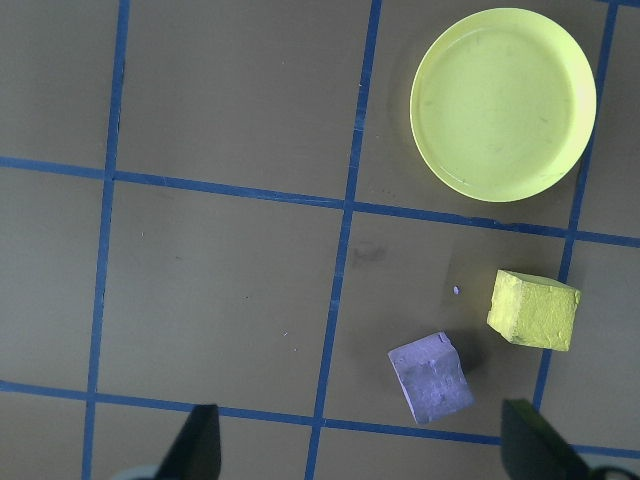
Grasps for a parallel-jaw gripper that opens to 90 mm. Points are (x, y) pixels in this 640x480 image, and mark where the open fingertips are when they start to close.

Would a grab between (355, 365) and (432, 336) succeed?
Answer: No

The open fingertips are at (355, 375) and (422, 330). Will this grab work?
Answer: No

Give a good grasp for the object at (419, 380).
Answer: [[391, 388], [466, 360]]

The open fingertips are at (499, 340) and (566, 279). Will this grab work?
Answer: Yes

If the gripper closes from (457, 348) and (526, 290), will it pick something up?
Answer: No

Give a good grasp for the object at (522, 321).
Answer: [[514, 348], [549, 266]]

